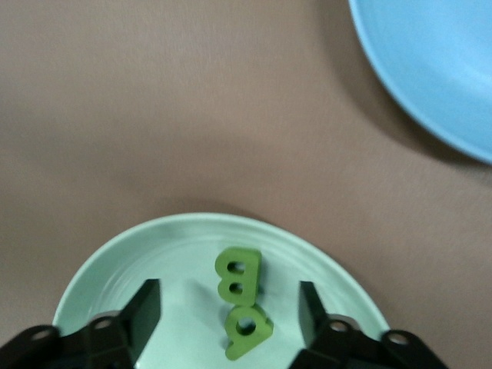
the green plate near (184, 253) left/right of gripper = left
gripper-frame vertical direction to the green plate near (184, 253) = up
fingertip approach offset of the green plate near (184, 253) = 6 mm
